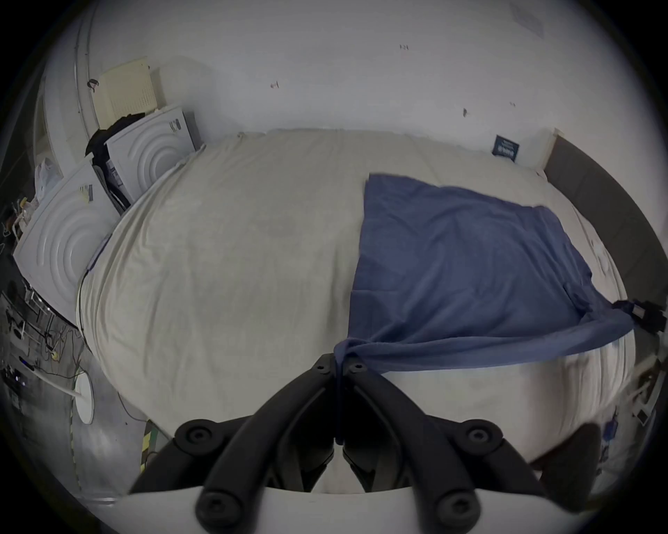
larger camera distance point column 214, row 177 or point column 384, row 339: point column 214, row 177
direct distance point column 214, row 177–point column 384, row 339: 0.621 m
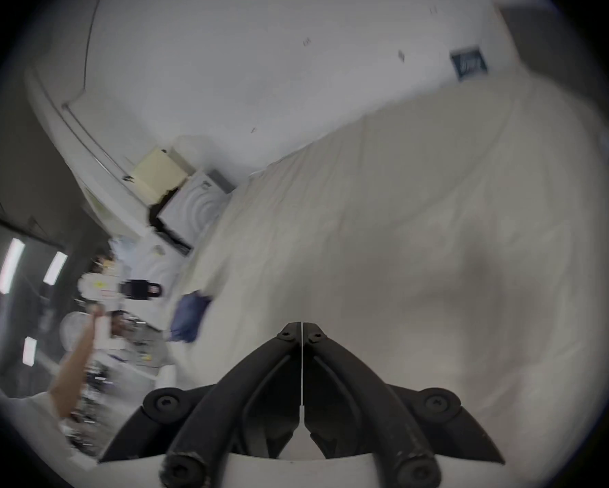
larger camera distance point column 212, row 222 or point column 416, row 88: point column 212, row 222
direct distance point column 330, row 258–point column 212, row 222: 1.009 m
